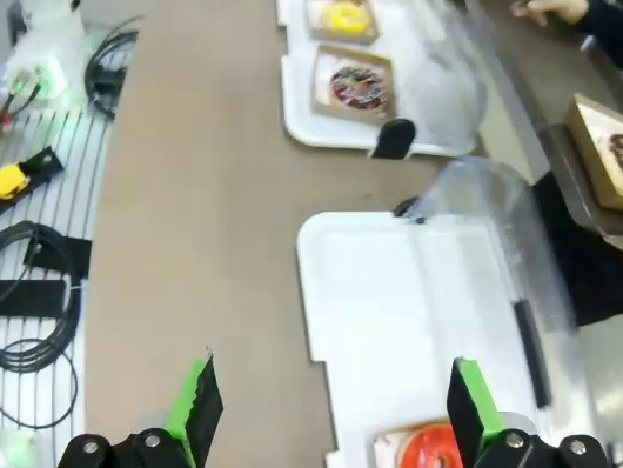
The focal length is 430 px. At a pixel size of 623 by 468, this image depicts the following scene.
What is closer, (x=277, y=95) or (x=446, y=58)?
(x=446, y=58)

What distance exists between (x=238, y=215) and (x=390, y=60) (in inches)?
15.00

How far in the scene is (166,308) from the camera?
45.8cm

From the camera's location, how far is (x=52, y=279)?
0.568 metres

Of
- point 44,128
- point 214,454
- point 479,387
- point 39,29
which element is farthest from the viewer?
point 44,128

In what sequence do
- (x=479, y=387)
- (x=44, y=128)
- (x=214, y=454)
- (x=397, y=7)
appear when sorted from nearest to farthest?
(x=479, y=387) → (x=214, y=454) → (x=44, y=128) → (x=397, y=7)

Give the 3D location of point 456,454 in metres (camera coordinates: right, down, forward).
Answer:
(0.158, 0.241, 0.404)

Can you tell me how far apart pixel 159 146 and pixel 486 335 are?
1.666 ft

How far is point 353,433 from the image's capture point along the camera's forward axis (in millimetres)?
425

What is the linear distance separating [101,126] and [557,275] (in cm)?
76.9

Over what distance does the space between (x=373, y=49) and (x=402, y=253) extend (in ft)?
1.341

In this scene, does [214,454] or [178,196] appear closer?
[214,454]

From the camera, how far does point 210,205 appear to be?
1.734 ft

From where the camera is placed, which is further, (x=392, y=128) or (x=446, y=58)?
(x=392, y=128)

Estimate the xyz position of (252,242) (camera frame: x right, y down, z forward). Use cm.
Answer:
(-7.2, 1.0, 51.7)

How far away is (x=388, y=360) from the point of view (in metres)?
0.475

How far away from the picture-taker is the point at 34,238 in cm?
58.0

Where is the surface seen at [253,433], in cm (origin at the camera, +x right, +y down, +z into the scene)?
(-6.3, 21.0, 41.4)

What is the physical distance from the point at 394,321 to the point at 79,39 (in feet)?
2.498

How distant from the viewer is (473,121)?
590mm

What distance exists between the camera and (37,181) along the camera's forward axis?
0.634 meters

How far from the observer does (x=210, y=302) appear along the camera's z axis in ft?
1.549

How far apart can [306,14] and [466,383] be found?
773 mm
